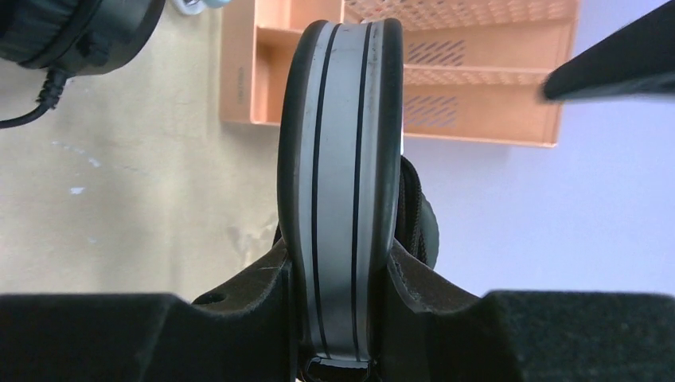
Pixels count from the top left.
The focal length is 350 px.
Depth reading at the point at <88, 363>?
1: 30 millimeters 2: 45 millimeters
1: 30 millimeters
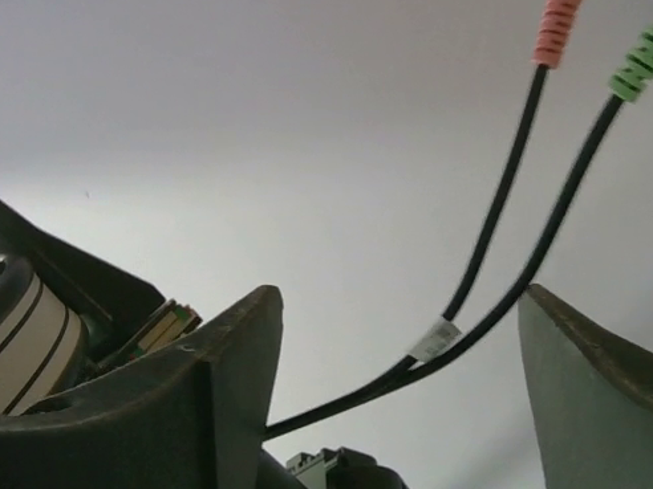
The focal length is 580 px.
Depth reading at the point at <102, 437>?
1: 105 millimeters 2: 66 millimeters
2: 66 millimeters
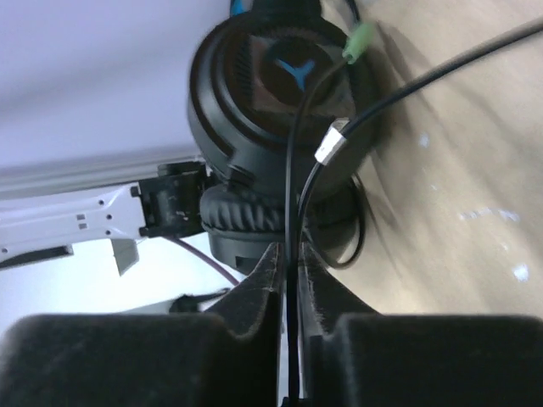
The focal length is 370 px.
Depth reading at the point at <167, 181>?
1: 427 millimeters 2: 212 millimeters 3: 53 millimeters 4: 106 millimeters
1: 427 millimeters
